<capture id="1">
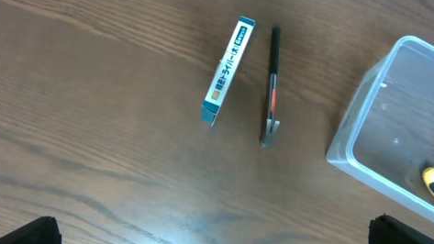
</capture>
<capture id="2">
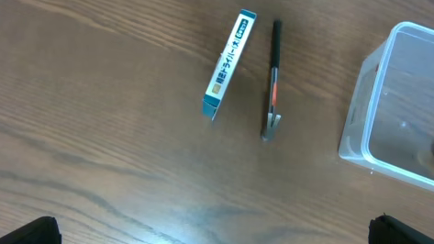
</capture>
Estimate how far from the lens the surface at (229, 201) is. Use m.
0.413 m.
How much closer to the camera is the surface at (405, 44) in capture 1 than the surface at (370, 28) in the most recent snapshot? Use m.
0.084 m.
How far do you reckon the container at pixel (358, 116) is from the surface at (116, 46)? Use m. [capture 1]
0.357 m.
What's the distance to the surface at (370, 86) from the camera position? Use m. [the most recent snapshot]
0.376 m.
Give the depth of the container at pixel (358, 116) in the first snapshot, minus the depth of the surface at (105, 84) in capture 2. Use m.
-0.080 m.
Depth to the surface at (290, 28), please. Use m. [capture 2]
0.465 m.
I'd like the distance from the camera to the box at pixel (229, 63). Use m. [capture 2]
0.370 m.
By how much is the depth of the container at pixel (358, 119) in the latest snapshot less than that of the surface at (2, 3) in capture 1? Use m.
0.073 m.
